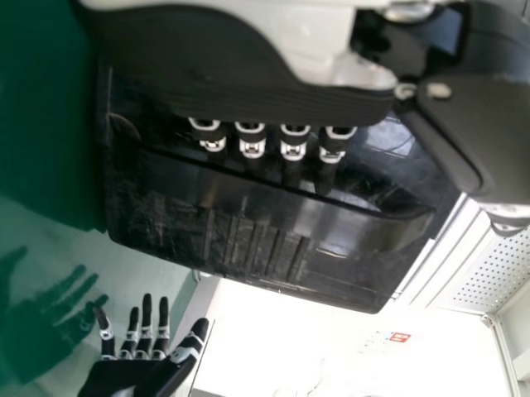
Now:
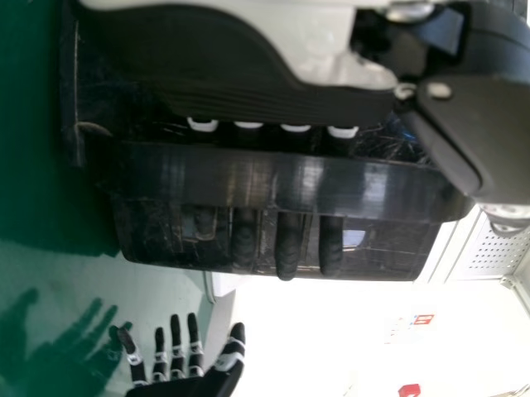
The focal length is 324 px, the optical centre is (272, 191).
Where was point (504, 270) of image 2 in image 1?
[487, 307]
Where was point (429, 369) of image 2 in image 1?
[396, 386]
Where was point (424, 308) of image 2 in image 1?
[402, 328]
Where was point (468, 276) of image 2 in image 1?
[450, 306]
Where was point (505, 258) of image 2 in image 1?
[490, 297]
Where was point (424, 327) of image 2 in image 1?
[399, 344]
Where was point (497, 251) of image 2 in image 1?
[484, 288]
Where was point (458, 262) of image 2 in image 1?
[443, 291]
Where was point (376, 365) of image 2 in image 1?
[345, 372]
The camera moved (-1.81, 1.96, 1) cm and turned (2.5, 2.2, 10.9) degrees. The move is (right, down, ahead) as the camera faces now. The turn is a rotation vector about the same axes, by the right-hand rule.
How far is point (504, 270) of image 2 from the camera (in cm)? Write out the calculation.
Match in image 1: (487, 307)
Lens distortion: too large to triangulate
Depth ≈ 66.4 cm
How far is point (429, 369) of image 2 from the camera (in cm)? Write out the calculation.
Match in image 1: (396, 386)
Lens distortion: too large to triangulate
Depth ≈ 91.5 cm
